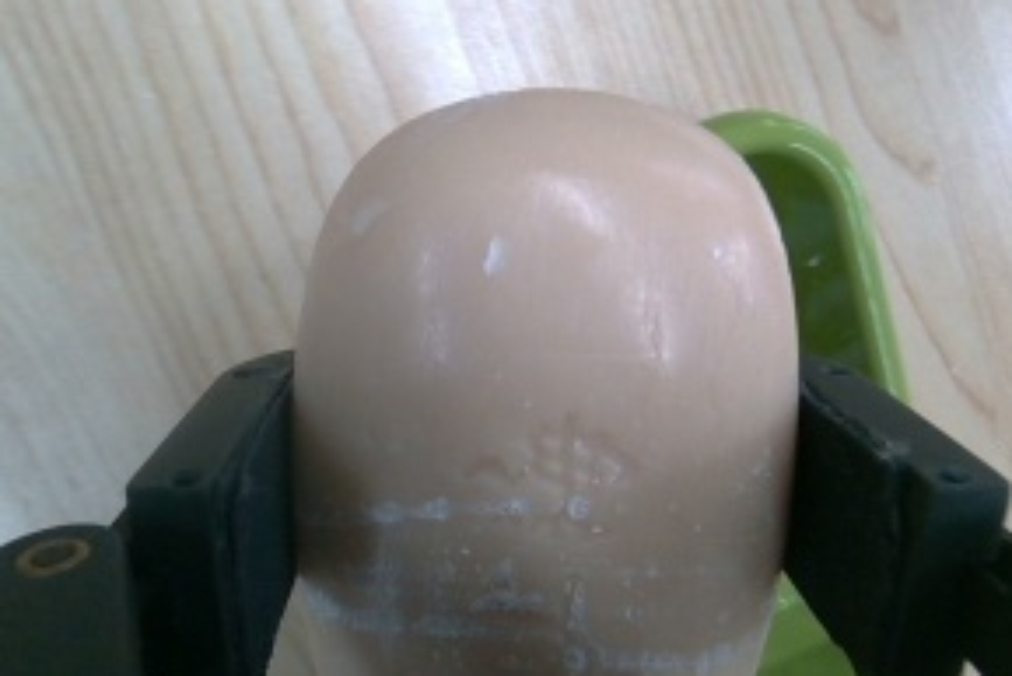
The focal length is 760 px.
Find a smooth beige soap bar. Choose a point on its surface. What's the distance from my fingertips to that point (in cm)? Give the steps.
Where the fingertips would meet: pixel (549, 425), depth ≈ 11.2 cm
Smooth beige soap bar: pixel (544, 359), depth ≈ 6.7 cm
Forward = object depth − fingertip depth = 6.7 − 11.2 = -4.5 cm
Right of the fingertips ≈ -0.4 cm
Down from the fingertips ≈ -0.8 cm
Straight-line distance = √(forward² + right² + down²) = √((-4.5)² + (-0.4)² + (-0.8)²) = 4.6 cm
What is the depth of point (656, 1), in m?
0.17
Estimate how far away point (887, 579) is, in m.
0.07
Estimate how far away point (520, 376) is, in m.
0.07
